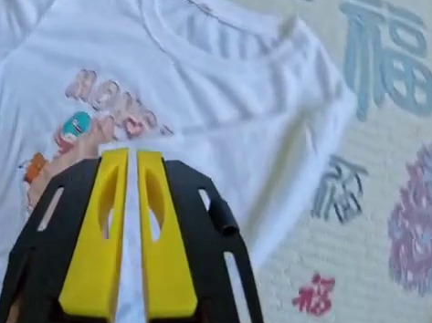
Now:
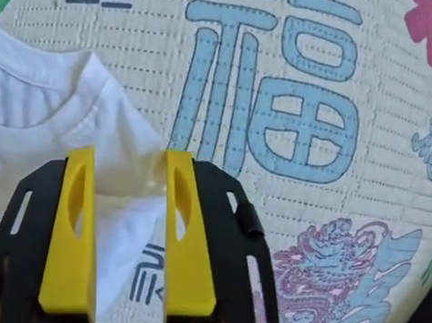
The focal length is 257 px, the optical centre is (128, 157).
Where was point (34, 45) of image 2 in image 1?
[246, 9]
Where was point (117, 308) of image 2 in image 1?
[297, 230]
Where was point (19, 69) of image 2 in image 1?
[236, 22]
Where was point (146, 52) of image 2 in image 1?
[324, 25]
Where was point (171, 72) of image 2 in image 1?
[339, 38]
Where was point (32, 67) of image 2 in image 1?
[246, 23]
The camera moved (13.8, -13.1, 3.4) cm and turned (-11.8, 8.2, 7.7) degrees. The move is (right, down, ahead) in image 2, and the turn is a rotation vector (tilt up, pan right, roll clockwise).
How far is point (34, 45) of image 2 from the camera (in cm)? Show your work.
Match in image 1: (246, 9)
Lens distortion: too large to triangulate
Depth: about 17.1 cm
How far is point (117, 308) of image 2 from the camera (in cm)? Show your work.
Match in image 1: (297, 230)
Lens distortion: too large to triangulate
Depth: about 19.6 cm
